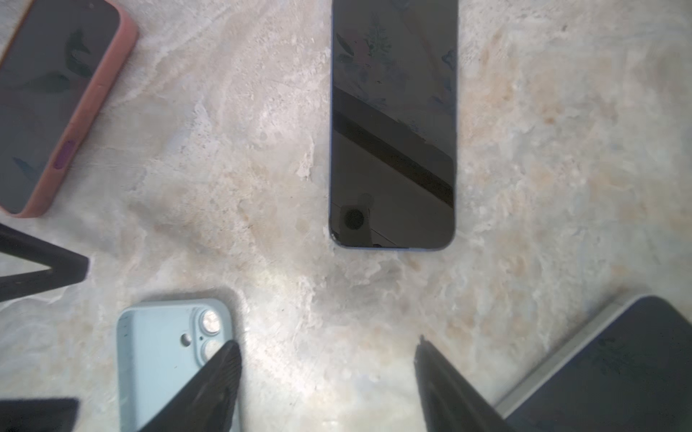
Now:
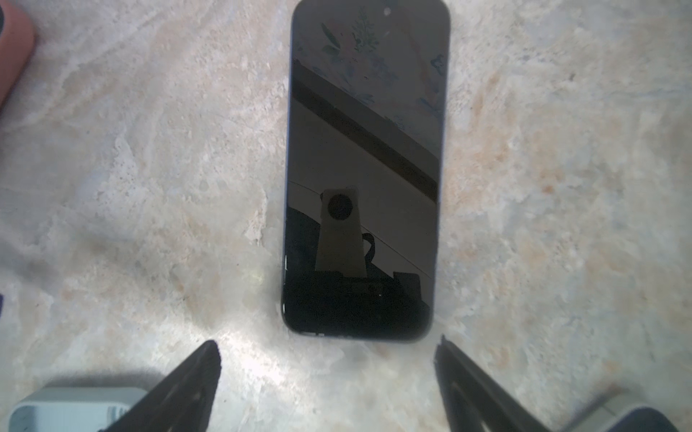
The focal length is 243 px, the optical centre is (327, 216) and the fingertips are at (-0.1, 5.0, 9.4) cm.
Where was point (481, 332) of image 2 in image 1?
[498, 244]
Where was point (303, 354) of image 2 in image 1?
[346, 268]
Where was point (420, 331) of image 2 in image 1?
[446, 242]
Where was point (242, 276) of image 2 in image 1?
[295, 206]
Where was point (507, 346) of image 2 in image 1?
[522, 255]
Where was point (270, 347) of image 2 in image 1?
[319, 263]
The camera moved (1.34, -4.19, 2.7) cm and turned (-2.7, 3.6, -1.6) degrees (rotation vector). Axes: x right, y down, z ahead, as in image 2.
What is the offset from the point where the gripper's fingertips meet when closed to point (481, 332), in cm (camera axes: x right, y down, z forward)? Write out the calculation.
Same point in image 1: (498, 244)
Lens distortion: small
Corrected for the turn = (498, 244) rotated by (2.7, -3.6, 1.6) degrees = (475, 236)
Parallax in y = 236 - 332 = -96 px
Pixels from centre = 236 - 216 = 20 px
Depth = (focal length × move down - pixels from centre × move ahead) / parallax = (243 × (-4.19) - 20 × 2.7) / (-96) = (-1018.17 - 54) / (-96) = -1072.17 / (-96) = 11.2 cm
Right of the camera ≈ 7.2 cm
Down from the camera ≈ 5.0 cm
Offset = (right, down, depth) - fingertips = (7.2, 5.0, 11.2) - (-0.1, 5.0, 9.4) = (7.3, 0.0, 1.8) cm
Would the fingertips close on that exact spot? no
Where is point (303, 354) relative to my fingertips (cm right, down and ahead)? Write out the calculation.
Same point in image 1: (346, 268)
Lens distortion: small
Corrected for the turn = (346, 268) rotated by (2.7, -3.6, 1.6) degrees = (329, 256)
Parallax in y = 256 - 354 = -98 px
Pixels from centre = 256 - 216 = 40 px
Depth = (focal length × move down - pixels from centre × move ahead) / parallax = (243 × (-4.19) - 40 × 2.7) / (-98) = (-1018.17 - 108) / (-98) = -1126.17 / (-98) = 11.5 cm
Right of the camera ≈ -1.1 cm
Down from the camera ≈ 6.1 cm
Offset = (right, down, depth) - fingertips = (-1.1, 6.1, 11.5) - (-0.1, 5.0, 9.4) = (-1.0, 1.1, 2.1) cm
Would the fingertips close on that exact spot? no
